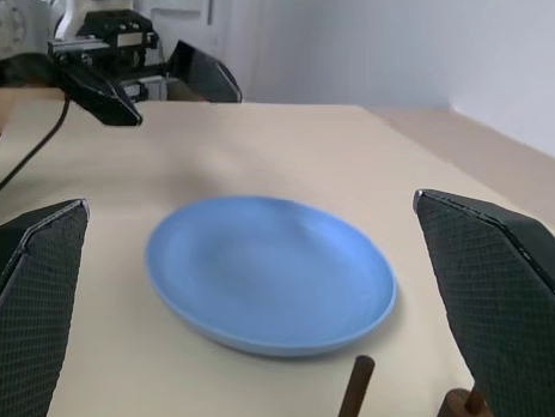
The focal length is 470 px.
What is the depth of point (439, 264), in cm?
9.3
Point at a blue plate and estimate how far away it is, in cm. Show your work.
Position in the image: (272, 277)
Edges: (147, 256), (395, 297)
Span in the image = sqrt((395 - 147)^2 + (297 - 256)^2) = 251 px
Real span: about 18.1 cm
Depth = focal length * real span / span in the image = 470 * 18.1 / 251 = 33.9 cm
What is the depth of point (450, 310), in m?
0.089
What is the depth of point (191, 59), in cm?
33.7
